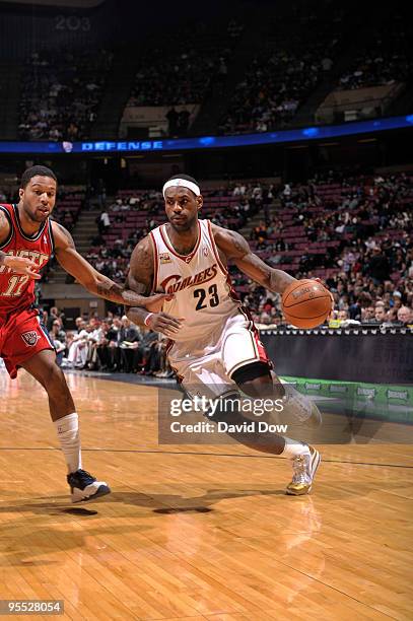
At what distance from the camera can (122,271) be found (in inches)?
971

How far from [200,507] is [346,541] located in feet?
3.33

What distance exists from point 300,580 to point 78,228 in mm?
26851

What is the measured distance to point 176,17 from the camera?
33781 millimetres

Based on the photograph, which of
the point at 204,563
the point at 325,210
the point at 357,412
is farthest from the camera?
the point at 325,210

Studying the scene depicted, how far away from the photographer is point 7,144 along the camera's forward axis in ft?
96.3

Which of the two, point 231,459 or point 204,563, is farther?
point 231,459

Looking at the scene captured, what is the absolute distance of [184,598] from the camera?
104 inches

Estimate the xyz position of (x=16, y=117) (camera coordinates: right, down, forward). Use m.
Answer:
(-7.95, -8.10, 31.77)

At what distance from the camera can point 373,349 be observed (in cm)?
884

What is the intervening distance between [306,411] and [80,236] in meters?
23.9

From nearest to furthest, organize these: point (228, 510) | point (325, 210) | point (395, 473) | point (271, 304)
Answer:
point (228, 510) → point (395, 473) → point (271, 304) → point (325, 210)

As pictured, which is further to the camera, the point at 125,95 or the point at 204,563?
the point at 125,95

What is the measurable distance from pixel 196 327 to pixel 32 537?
5.24 feet

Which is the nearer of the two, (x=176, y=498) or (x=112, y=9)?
(x=176, y=498)

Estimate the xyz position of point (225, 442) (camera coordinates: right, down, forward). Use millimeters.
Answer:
(171, 1178, 6742)

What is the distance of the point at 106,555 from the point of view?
3209mm

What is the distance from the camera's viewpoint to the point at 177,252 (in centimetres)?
455

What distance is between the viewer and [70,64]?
33.6 metres

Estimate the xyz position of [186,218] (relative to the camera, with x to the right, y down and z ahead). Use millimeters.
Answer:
(-121, -547, 4512)

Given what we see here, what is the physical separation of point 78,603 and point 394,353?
6507mm

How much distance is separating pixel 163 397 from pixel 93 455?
5.08 m

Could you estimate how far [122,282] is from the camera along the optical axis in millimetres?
25516
